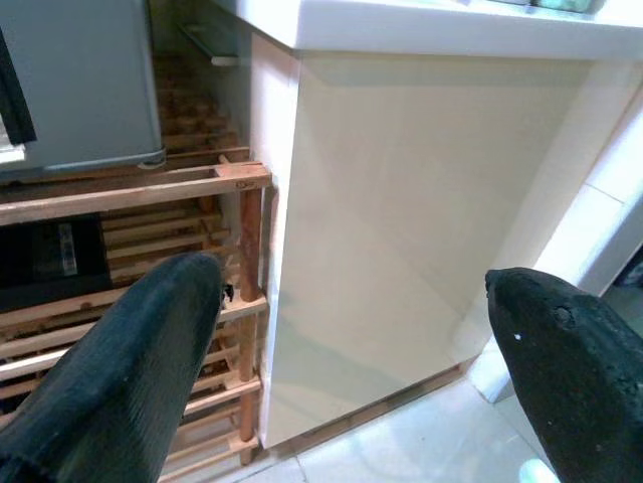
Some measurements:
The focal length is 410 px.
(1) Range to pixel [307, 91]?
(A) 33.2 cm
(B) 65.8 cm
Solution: (A) 33.2 cm
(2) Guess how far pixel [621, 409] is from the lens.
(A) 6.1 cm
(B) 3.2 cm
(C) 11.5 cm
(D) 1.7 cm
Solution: (A) 6.1 cm
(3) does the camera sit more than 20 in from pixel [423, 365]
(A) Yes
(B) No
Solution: (A) Yes
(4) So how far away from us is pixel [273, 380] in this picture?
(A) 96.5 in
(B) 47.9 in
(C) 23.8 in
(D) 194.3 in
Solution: (C) 23.8 in
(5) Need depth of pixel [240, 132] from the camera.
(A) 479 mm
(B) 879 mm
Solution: (A) 479 mm
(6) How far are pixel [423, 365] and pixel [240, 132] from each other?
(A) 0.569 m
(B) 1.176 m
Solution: (A) 0.569 m
